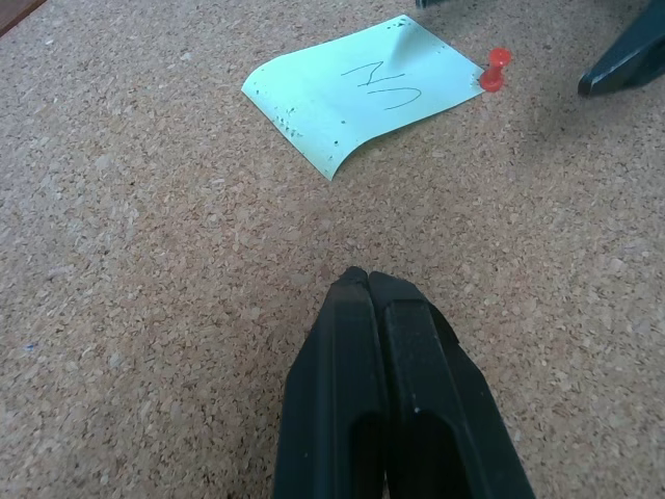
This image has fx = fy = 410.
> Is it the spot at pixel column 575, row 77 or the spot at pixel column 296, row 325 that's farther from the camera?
The spot at pixel column 575, row 77
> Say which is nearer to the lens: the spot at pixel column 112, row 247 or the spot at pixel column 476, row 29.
The spot at pixel column 112, row 247
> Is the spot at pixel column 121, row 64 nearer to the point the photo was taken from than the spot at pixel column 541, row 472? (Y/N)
N
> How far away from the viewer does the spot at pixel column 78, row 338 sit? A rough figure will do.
About 10 centimeters
